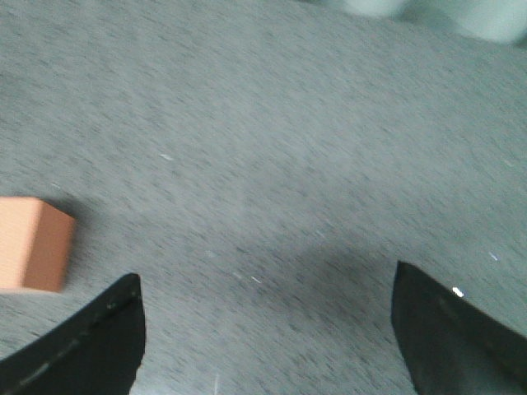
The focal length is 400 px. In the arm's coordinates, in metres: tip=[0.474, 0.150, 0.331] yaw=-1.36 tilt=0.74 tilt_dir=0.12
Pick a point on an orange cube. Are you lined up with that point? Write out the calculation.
Orange cube: at (35, 230)
Where the gripper would land if lowered vertically: (249, 330)
Error right in the picture ≈ -0.142 m
Error up in the picture ≈ 0.062 m
Picture right, in the arm's axes = (cos(yaw), sin(yaw)) = (cos(-1.36), sin(-1.36)) = (0.209, -0.978)
Picture up, in the arm's axes = (-sin(yaw), cos(yaw)) = (0.978, 0.209)
Move = error right × picture right + error up × picture up = -0.142 × (0.209, -0.978) + 0.062 × (0.978, 0.209) = (0.031, 0.152) m
Goal = tip + move = (0.474, 0.150) + (0.031, 0.152) = (0.505, 0.302) m
Length of the move = √(0.031² + 0.152²) = 0.155 m
Lined up (within 0.02 m)? 0.155 ≥ 0.02, so no
